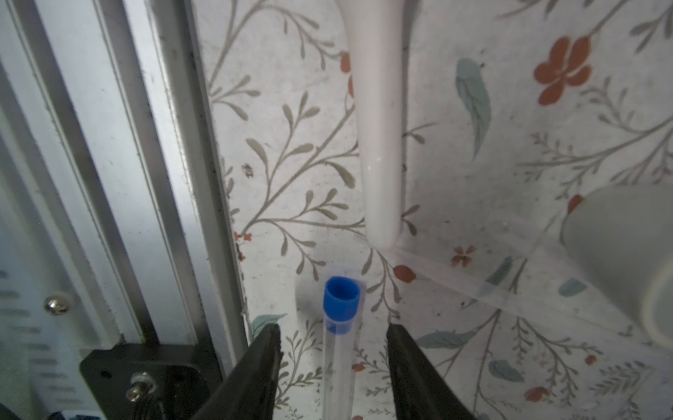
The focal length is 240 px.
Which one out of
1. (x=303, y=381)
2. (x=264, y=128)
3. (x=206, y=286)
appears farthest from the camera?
(x=303, y=381)

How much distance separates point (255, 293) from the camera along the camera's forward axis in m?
0.113

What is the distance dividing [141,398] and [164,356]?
0.076 feet

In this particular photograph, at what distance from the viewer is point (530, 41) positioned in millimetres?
74

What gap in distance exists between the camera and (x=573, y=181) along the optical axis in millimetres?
89

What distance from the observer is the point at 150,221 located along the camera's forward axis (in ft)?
0.331

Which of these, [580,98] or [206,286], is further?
[206,286]

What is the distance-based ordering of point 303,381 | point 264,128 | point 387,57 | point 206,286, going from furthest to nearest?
point 303,381
point 206,286
point 264,128
point 387,57

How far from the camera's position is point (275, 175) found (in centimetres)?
9.3

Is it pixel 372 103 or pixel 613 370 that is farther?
pixel 613 370

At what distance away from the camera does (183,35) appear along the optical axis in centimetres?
8.2

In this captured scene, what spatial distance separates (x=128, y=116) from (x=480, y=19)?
0.125 meters

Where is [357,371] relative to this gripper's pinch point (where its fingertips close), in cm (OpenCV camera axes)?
(1.4, 3.5, 3.4)

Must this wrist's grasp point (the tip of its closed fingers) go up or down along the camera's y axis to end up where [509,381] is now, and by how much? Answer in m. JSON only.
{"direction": "down", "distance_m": 0.040}

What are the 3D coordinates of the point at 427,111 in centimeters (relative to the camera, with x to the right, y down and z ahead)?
(3.3, -3.0, 8.2)

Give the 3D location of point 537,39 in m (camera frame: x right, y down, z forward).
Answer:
(0.064, -0.048, 0.074)

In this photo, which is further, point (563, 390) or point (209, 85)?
point (563, 390)

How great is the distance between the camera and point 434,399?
5.9cm

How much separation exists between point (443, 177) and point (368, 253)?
0.139 feet

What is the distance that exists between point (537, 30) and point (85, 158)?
17.0 cm

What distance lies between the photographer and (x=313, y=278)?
0.109 m

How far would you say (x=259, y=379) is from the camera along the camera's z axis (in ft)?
0.235

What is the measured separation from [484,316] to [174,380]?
15.6cm

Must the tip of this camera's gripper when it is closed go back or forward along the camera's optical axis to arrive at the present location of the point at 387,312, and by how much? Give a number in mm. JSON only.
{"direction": "forward", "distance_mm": 19}

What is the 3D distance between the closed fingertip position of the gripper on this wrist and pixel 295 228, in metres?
0.044

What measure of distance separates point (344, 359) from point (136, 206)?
0.393 ft

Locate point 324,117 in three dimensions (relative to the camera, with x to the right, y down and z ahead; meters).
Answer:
(-0.003, -0.029, 0.084)
